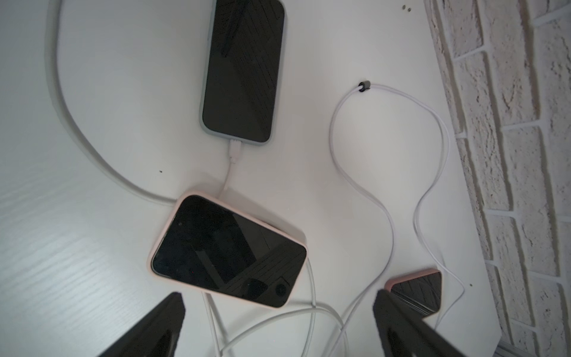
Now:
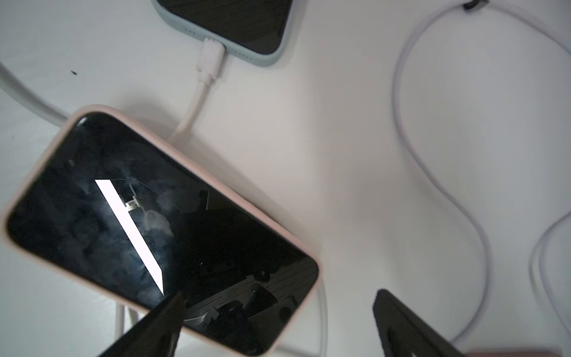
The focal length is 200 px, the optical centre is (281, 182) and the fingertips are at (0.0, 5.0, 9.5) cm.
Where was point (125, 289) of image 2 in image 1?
[211, 285]
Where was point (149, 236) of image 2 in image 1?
[220, 253]
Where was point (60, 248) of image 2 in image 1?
[177, 270]
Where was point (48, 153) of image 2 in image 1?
[169, 222]
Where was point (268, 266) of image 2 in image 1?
[280, 255]
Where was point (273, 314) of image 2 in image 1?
[285, 283]
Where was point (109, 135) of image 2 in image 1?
[197, 205]
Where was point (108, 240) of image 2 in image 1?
[201, 261]
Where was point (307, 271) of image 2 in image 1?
[301, 254]
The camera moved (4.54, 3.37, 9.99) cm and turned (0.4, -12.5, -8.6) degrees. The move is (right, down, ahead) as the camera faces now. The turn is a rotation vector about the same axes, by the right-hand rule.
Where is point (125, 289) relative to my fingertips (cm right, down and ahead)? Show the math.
Same point in image 1: (211, 285)
Lens distortion: small
Corrected for the turn = (211, 285) rotated by (-0.4, 12.5, 8.6) degrees = (243, 273)
Parallax in x = 243 - 125 = 118 px
Pixels from centre = 243 - 281 = -38 px
Depth = (focal length × move right - pixels from centre × move ahead) / parallax = (200 × 4.54 - (-38) × 9.99) / 118 = (908 - (-379.62)) / 118 = 1287.62 / 118 = 10.9 cm
Right of the camera ≈ -8.6 cm
Down from the camera ≈ 5.4 cm
From the fingertips = (right, down, depth) - fingertips = (-8.6, 5.4, 10.9) - (0.0, 5.0, 9.5) = (-8.6, 0.4, 1.4) cm
Is that point where the fingertips would close? no
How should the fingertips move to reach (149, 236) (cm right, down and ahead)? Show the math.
Same point in image 1: (220, 253)
Lens distortion: small
Corrected for the turn = (220, 253) rotated by (-0.4, 12.5, 8.6) degrees = (256, 245)
Parallax in x = 256 - 149 = 107 px
Pixels from centre = 256 - 281 = -25 px
Depth = (focal length × move right - pixels from centre × move ahead) / parallax = (200 × 4.54 - (-25) × 9.99) / 107 = (908 - (-249.75)) / 107 = 1157.75 / 107 = 10.8 cm
Right of the camera ≈ -7.1 cm
Down from the camera ≈ 2.7 cm
From the fingertips = (right, down, depth) - fingertips = (-7.1, 2.7, 10.8) - (0.0, 5.0, 9.5) = (-7.1, -2.3, 1.3) cm
Is that point where the fingertips would close? no
